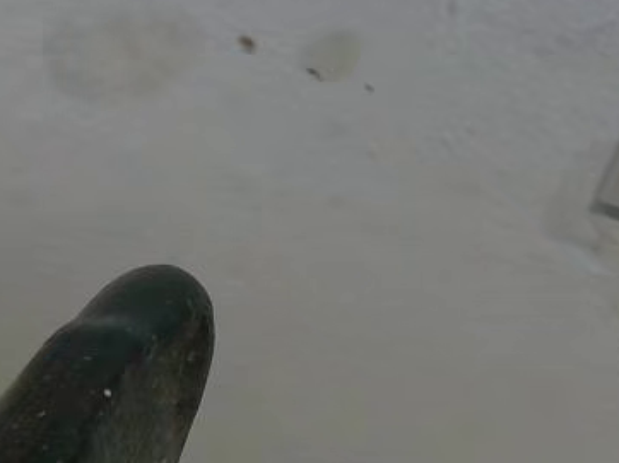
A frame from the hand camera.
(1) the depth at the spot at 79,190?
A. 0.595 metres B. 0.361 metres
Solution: B
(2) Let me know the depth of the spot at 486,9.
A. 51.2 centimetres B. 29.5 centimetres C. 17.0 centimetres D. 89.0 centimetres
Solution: B
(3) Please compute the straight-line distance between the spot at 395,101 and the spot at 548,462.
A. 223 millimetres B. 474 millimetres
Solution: A
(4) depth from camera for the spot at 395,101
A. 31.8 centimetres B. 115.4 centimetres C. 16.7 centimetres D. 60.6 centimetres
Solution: A
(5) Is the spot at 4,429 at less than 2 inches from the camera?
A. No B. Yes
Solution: A
